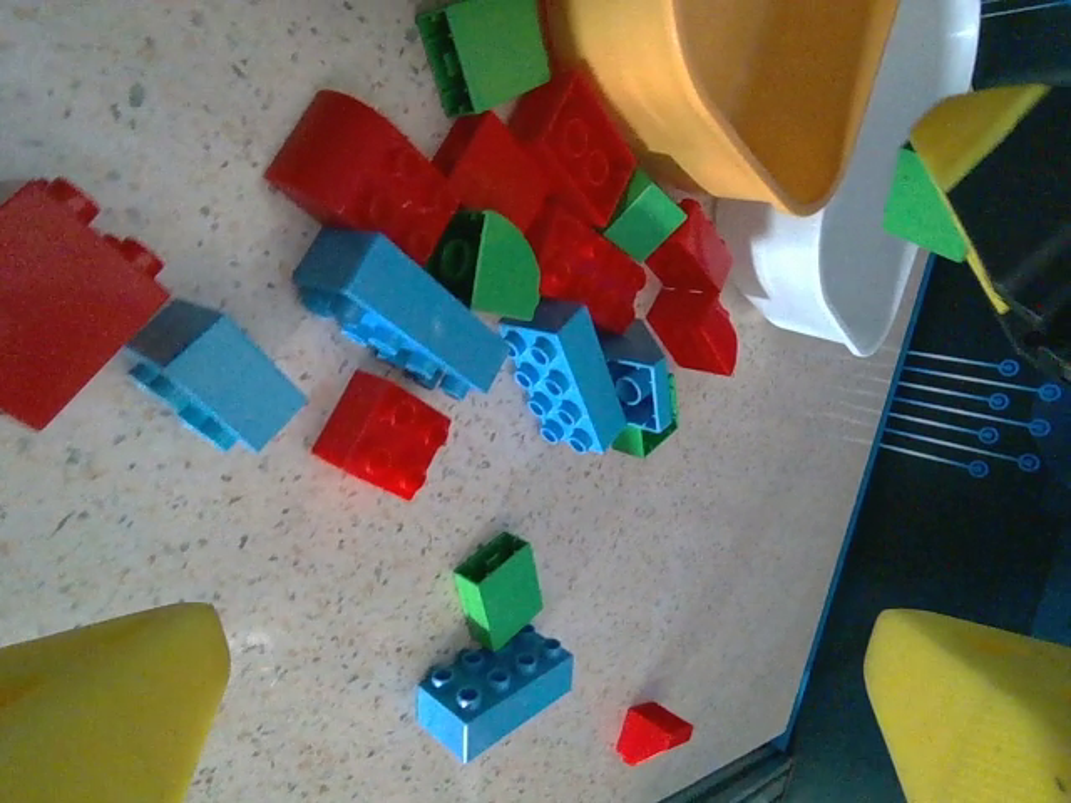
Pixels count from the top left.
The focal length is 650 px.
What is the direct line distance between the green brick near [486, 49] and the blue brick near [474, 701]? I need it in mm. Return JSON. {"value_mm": 234}
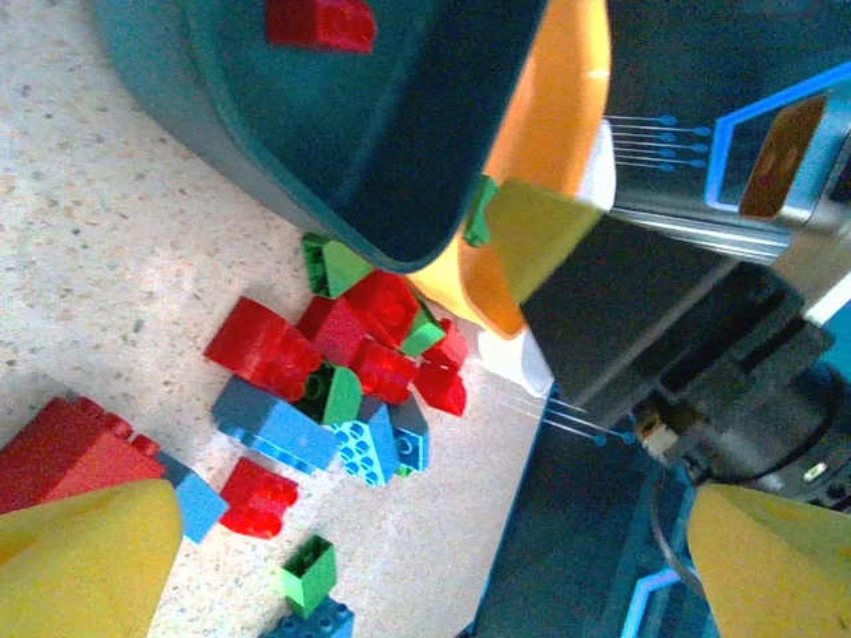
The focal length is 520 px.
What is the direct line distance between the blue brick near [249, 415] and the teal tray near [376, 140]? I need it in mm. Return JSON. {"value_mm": 152}
